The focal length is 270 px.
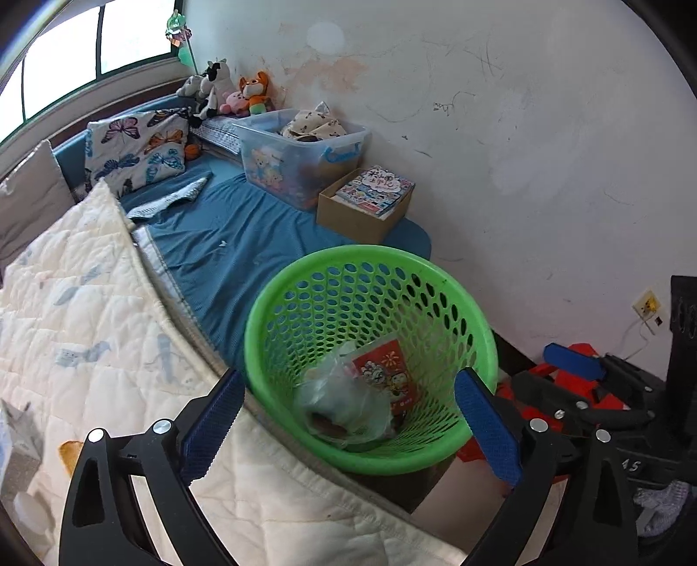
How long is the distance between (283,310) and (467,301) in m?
0.23

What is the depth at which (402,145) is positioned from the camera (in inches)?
29.85

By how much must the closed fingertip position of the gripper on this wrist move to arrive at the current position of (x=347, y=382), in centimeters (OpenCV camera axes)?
(0.0, 9.7, 26.7)

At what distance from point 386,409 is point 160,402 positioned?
317 millimetres

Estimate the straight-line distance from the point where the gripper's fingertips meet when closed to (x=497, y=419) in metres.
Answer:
0.08

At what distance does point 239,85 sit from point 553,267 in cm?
149.5

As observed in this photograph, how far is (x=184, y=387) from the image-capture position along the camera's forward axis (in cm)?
16.7

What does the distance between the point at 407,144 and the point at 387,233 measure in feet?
1.01

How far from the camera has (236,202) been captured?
2.707 ft

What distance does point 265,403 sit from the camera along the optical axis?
20.1 centimetres

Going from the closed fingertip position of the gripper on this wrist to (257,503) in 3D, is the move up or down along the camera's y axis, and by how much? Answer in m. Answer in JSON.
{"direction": "down", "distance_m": 0.099}

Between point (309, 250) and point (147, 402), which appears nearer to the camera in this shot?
point (147, 402)

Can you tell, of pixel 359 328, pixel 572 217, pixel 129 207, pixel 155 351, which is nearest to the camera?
pixel 155 351

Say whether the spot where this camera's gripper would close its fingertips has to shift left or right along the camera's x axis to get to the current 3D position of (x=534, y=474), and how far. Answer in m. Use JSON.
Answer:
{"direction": "right", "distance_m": 0.049}

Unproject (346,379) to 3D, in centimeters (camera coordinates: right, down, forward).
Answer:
(-0.2, 12.7, 39.8)

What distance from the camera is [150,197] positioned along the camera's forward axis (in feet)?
2.69

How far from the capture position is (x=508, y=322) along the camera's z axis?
2.789 feet

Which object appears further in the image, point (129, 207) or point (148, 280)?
point (129, 207)

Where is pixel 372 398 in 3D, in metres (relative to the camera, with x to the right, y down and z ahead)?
(0.037, 0.154, 0.386)

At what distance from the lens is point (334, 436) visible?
14.65 inches

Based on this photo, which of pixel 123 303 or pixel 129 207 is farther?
pixel 129 207

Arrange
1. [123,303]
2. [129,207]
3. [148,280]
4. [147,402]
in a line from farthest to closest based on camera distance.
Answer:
[129,207] > [148,280] > [123,303] > [147,402]

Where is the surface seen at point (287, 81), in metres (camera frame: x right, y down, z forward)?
(-0.257, -0.917, 0.849)

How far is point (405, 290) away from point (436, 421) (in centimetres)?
18.3

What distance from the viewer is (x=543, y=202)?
0.56 m

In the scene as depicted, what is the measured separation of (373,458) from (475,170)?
2.517ft

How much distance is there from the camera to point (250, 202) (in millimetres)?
834
